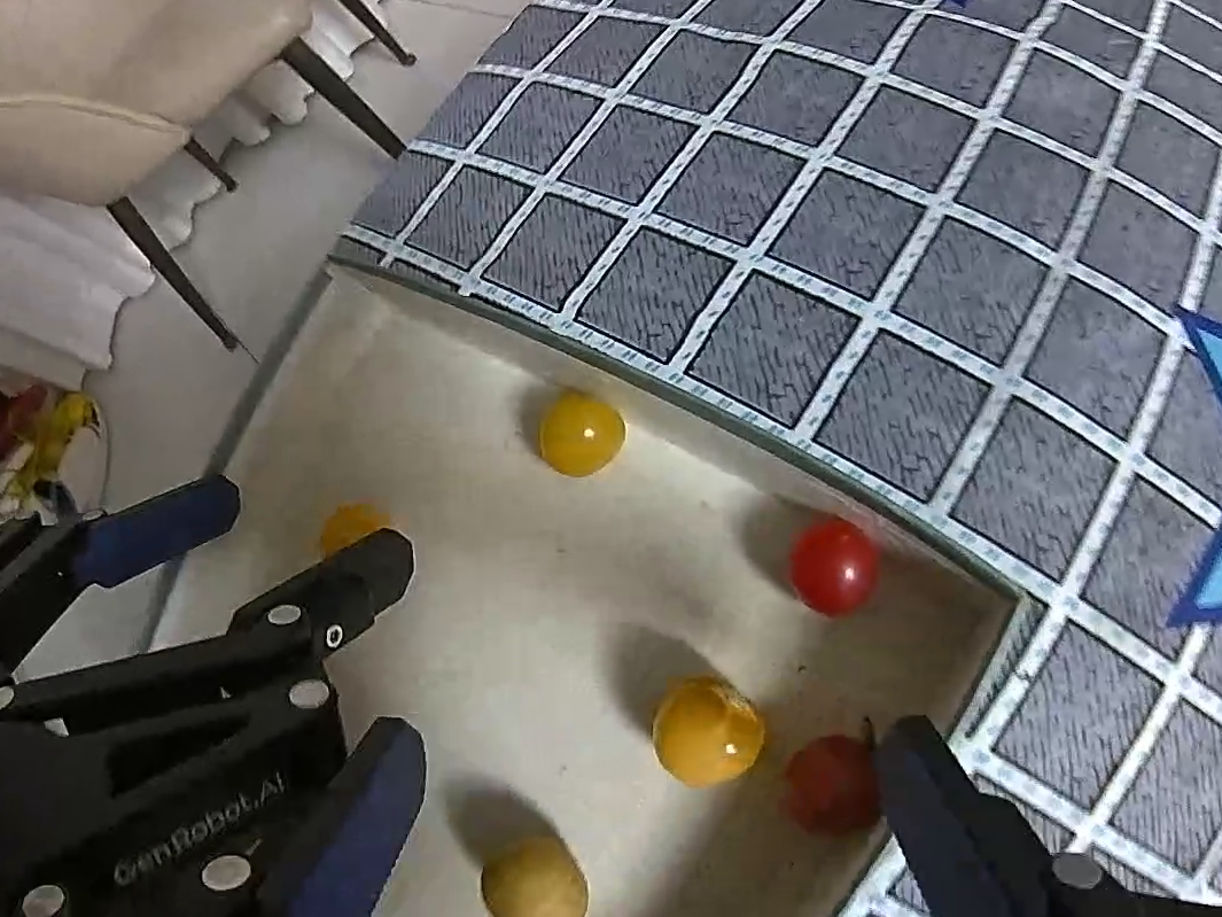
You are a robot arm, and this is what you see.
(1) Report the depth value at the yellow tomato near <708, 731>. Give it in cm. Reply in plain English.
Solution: In camera coordinates, the yellow tomato near <708, 731> has a depth of 14.6 centimetres.
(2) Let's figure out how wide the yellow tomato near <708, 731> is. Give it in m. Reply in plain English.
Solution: The real-world width of the yellow tomato near <708, 731> is close to 0.024 metres.
